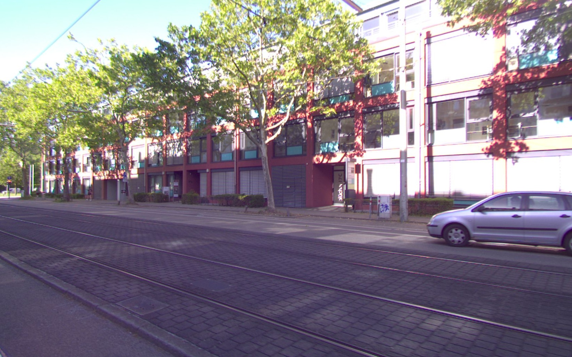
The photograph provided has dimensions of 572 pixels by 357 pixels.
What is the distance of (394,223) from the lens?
16.0 metres

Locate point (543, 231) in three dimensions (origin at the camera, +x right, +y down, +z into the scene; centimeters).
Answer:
(584, 116, 808)

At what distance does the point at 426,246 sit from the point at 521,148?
10871mm

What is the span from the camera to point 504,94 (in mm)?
17123

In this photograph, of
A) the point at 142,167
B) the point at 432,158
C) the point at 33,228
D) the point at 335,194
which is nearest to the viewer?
the point at 33,228

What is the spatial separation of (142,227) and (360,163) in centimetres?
1391

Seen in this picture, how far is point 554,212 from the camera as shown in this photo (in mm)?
8039

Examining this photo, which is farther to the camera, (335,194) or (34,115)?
(34,115)

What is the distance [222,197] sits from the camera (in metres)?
27.4

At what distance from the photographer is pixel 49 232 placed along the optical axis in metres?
10.9

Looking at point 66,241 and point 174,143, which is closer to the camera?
point 66,241

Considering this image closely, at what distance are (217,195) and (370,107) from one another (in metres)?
15.5

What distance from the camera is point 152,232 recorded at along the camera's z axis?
10984 mm

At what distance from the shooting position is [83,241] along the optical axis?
8924 mm

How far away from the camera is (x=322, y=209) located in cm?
2397

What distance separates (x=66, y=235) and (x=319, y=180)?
17.2 metres

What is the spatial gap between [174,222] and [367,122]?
1319 centimetres

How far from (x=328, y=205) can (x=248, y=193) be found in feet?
22.3

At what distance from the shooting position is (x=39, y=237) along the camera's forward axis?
9.73 meters

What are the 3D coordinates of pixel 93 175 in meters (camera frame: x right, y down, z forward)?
(-27.10, -0.34, 47.69)

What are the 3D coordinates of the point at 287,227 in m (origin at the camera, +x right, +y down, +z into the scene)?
(0.07, 1.91, 13.73)

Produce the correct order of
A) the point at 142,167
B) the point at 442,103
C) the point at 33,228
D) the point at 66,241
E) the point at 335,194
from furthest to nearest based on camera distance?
the point at 142,167, the point at 335,194, the point at 442,103, the point at 33,228, the point at 66,241

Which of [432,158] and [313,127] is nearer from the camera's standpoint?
[432,158]
